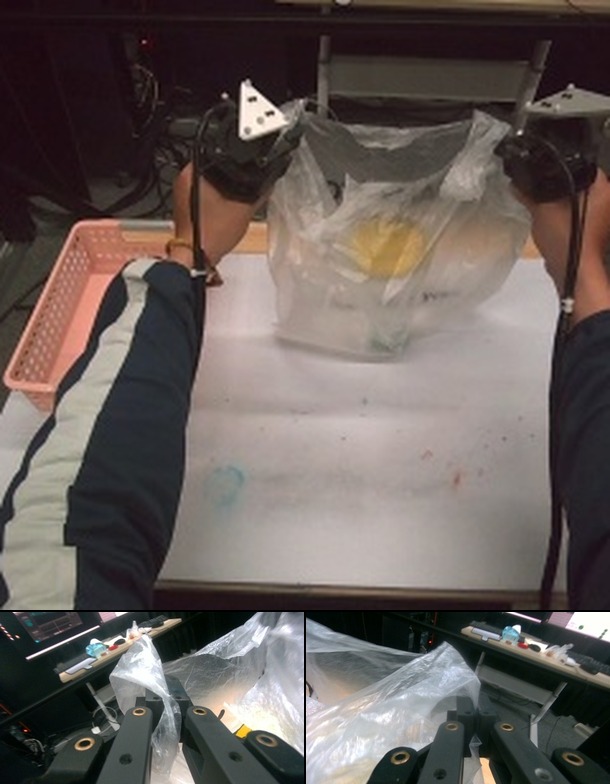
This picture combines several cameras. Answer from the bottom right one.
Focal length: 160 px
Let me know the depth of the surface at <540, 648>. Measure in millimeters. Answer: 1019 mm
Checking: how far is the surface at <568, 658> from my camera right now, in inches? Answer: 36.5 in
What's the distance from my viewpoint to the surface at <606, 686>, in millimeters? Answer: 846 mm
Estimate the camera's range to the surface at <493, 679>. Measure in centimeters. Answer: 156.1 cm
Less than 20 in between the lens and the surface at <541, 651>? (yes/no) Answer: no
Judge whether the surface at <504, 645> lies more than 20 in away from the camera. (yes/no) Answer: yes
